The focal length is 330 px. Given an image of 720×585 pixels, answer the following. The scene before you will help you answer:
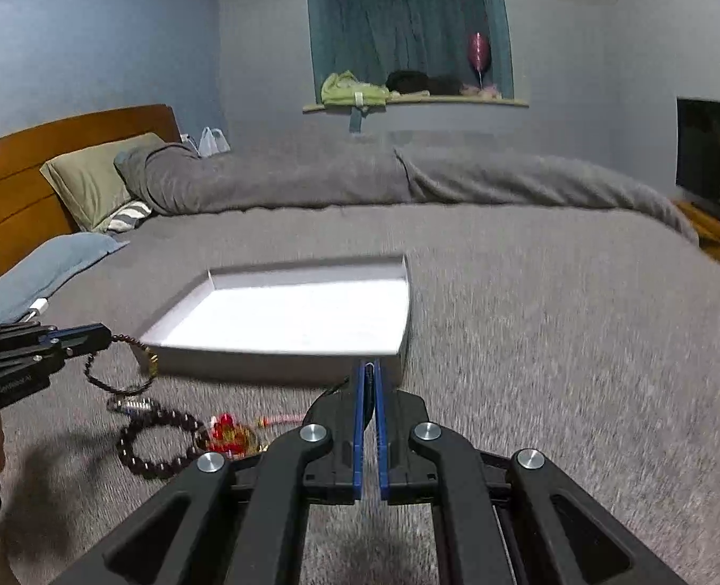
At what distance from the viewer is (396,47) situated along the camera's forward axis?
2.212m

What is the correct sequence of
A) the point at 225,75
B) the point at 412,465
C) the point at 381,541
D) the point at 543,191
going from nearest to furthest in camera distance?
the point at 412,465
the point at 381,541
the point at 543,191
the point at 225,75

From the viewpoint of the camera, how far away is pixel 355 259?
40.9 centimetres

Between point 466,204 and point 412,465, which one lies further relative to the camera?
point 466,204

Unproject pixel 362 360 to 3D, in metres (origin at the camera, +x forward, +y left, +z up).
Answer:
(0.238, -0.002, -0.050)

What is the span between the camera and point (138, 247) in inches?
28.89

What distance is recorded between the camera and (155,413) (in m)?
0.231

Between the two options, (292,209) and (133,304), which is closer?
(133,304)

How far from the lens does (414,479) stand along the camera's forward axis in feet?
0.216

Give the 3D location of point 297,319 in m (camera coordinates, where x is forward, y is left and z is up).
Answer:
(0.360, 0.070, -0.030)

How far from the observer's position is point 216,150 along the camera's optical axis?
6.327 ft

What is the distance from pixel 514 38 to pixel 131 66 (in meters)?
2.433

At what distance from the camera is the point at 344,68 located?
2204mm

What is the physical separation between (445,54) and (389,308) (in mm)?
2823

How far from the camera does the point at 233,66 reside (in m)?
1.941

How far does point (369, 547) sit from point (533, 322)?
0.841 feet

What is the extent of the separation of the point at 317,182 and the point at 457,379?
0.696 m

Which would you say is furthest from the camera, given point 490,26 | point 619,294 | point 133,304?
point 490,26

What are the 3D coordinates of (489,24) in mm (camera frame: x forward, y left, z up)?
(1717, -975, 2048)

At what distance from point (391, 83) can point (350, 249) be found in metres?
2.108

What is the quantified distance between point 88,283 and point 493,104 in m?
2.403

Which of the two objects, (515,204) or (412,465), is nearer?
(412,465)

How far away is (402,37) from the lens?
2158mm
